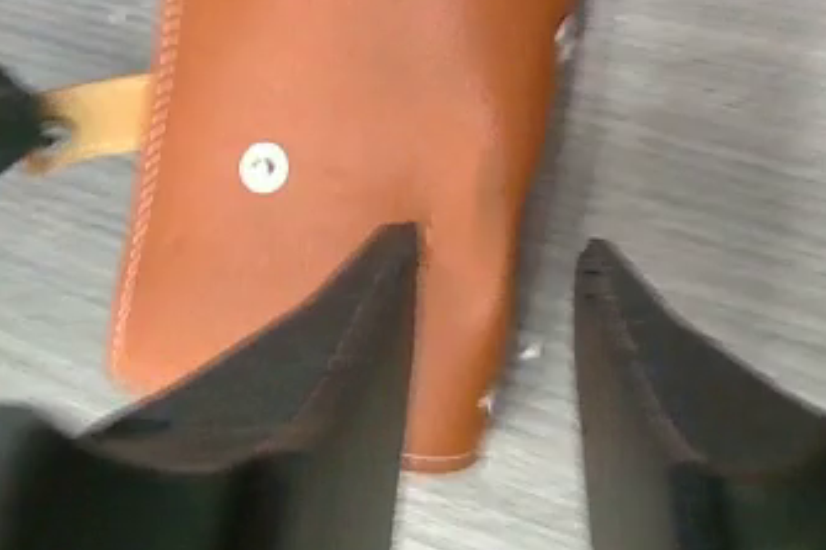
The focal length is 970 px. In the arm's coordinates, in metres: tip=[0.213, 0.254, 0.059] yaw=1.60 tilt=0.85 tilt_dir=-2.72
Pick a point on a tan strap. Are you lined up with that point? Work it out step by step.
Tan strap: pixel (97, 117)
Going straight down, the gripper lands at: (584, 213)
Error right in the image ≈ -0.108 m
Error up in the image ≈ 0.016 m
Image right, in the arm's axes = (cos(yaw), sin(yaw)) = (cos(1.60), sin(1.60)) = (-0.029, 1.000)
Image up, in the arm's axes = (-sin(yaw), cos(yaw)) = (-1.000, -0.029)
Move = error right * image right + error up * image up = -0.108 * (-0.029, 1.000) + 0.016 * (-1.000, -0.029) = (-0.013, -0.108) m
Goal = tip + move = (0.213, 0.254) + (-0.013, -0.108) = (0.200, 0.146) m
Length of the move = sqrt((-0.013)^2 + (-0.108)^2) = 0.109 m
Lined up (within 0.02 m)? 0.109 >= 0.02, so no
